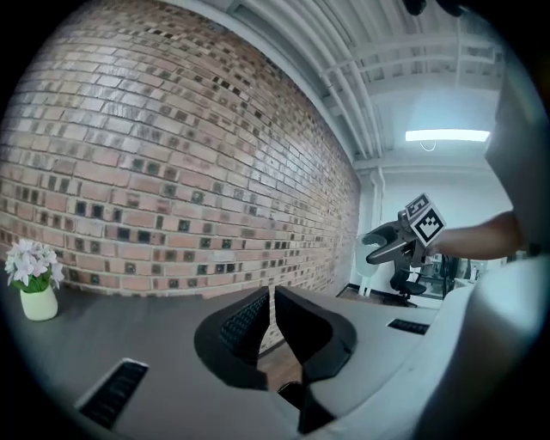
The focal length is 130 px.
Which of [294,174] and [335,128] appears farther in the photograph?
[335,128]

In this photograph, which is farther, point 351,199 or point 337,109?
point 351,199

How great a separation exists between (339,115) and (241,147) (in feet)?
5.692

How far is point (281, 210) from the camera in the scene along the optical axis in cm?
81.0

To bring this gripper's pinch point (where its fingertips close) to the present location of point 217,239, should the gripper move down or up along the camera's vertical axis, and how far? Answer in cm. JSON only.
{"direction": "down", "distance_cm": 3.6}

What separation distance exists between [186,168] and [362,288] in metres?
3.103

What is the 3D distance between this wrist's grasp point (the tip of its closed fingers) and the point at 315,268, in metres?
1.268

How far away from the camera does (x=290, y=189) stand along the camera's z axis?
854mm

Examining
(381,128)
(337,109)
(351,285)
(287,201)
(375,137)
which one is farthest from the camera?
(351,285)

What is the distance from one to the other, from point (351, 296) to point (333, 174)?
2.272 meters

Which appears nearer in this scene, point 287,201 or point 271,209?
point 271,209

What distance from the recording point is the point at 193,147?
17.00 inches

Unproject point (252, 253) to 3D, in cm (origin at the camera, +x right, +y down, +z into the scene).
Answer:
(-11.9, 18.7, 67.7)

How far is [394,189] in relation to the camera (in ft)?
6.589

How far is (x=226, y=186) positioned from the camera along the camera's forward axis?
1.809ft

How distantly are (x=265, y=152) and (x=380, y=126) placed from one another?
223.6 centimetres

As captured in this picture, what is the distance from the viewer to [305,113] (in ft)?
3.086

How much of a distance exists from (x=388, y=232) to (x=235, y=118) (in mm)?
772

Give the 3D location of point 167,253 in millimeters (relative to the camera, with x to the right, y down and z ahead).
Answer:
(-403, 128, 398)

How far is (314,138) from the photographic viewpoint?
1060 millimetres

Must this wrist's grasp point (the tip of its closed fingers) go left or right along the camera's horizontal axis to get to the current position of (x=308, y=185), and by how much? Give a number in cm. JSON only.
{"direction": "right", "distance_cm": 26.3}

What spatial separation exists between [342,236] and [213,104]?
1.991 m

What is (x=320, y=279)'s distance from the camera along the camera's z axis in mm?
1341

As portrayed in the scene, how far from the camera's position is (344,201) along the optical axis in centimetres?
170.9

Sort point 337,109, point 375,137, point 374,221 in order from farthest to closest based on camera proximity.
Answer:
point 374,221
point 375,137
point 337,109

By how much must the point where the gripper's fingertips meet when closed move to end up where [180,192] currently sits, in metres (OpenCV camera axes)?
(-0.362, -0.155, 0.310)

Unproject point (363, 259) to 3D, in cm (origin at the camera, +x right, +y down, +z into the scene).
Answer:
(20.9, 9.6, 26.4)
